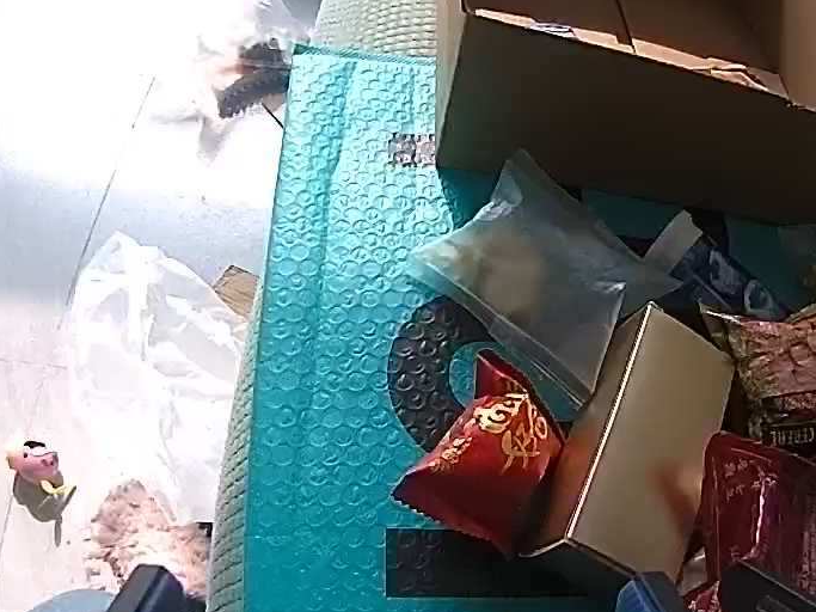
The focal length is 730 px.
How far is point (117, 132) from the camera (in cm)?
86.8
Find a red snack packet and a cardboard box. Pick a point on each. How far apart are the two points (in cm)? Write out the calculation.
Red snack packet: pixel (479, 481), depth ≈ 23.4 cm
Cardboard box: pixel (625, 481), depth ≈ 23.0 cm
Offset across the image ≈ 4.8 cm
Depth offset = 23.4 − 23.0 = 0.4 cm
Total distance = √(offset across the image² + depth offset²) = √(4.8² + 0.4²) = 4.8 cm
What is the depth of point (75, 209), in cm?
80.7
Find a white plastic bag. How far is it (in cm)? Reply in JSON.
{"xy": [154, 346], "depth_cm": 53.9}
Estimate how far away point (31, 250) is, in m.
0.78
